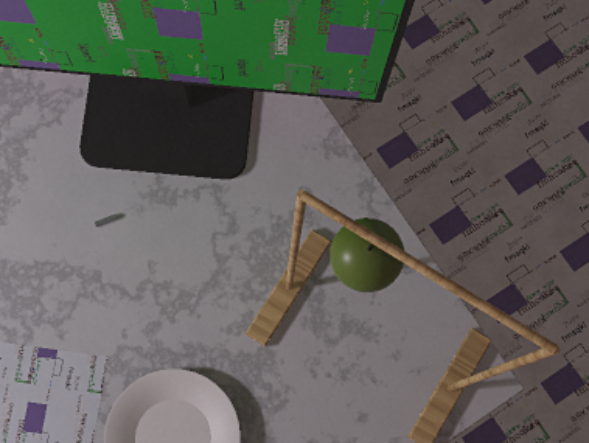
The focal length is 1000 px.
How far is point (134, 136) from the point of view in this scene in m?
1.314

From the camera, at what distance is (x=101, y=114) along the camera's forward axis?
1.319m

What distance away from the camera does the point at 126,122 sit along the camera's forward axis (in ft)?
4.323

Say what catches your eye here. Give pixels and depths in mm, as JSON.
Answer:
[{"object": "monitor", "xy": [142, 25], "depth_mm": 1052}, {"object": "ball", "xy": [362, 260], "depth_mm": 859}, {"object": "plate", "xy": [171, 439], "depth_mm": 1232}]

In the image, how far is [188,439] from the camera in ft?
4.044

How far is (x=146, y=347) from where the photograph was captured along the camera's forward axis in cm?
126.1

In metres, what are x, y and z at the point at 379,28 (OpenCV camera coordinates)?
(0.086, -0.194, 1.007)

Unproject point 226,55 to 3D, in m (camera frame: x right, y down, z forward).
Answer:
(-0.076, -0.185, 1.109)

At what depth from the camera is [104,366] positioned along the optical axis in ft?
4.113

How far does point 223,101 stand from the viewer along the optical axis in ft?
4.357

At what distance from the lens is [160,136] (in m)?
1.315
